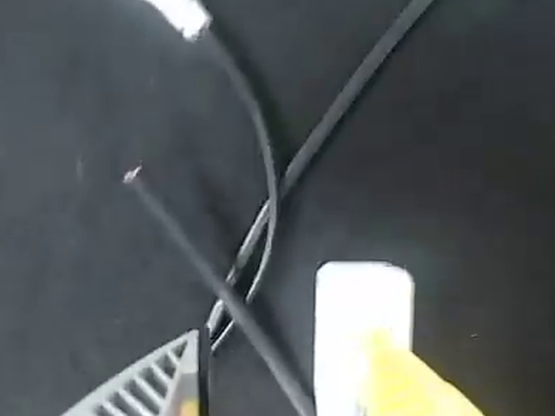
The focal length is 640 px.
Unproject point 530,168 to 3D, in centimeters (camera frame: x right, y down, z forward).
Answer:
(7.2, -1.1, 19.1)

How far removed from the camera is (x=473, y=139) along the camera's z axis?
192 mm

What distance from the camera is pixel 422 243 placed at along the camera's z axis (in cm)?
19.0

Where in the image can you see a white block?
(359, 310)

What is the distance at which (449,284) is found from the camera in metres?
0.189

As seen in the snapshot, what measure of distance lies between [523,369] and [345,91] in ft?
0.311

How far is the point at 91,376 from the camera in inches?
7.53

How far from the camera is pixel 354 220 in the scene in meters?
0.191

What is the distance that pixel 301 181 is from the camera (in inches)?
7.60

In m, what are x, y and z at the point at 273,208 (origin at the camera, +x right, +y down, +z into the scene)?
(-0.001, 0.000, 0.188)

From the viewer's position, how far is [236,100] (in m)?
0.195

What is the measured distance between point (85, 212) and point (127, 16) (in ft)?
0.199

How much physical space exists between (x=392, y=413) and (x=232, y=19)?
0.436ft

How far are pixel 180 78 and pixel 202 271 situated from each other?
5.8cm

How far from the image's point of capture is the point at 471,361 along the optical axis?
188 mm
